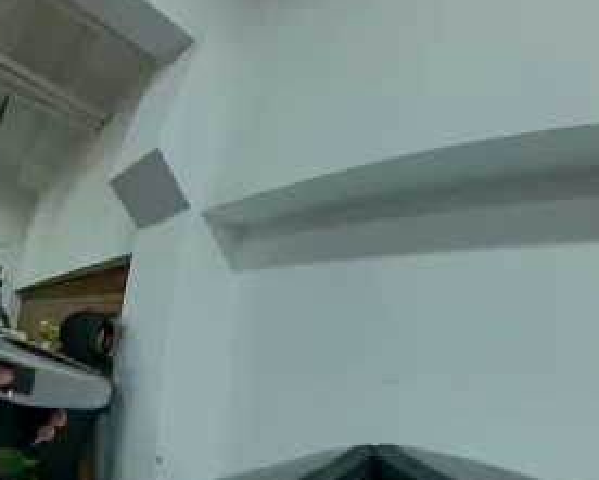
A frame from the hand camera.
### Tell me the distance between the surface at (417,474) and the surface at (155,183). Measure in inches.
roughly 44.3 inches

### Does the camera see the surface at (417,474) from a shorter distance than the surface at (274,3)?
Yes

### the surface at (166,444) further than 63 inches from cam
No

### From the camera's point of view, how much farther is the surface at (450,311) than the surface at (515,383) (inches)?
Depth difference is 5.0 inches.

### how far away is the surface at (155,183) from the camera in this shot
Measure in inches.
Roughly 41.5 inches.

